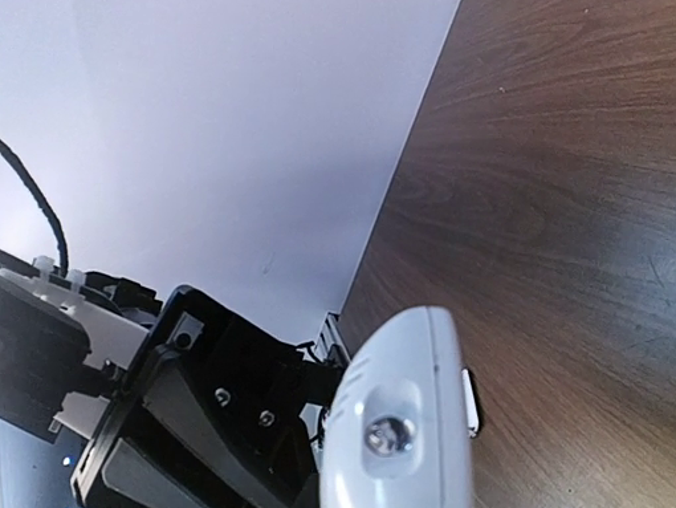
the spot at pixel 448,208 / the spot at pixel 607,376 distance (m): 0.311
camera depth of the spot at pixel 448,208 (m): 0.509
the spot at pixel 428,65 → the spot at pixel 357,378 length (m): 0.812
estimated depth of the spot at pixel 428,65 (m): 0.766
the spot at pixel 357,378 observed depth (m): 0.058
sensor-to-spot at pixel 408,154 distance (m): 0.706
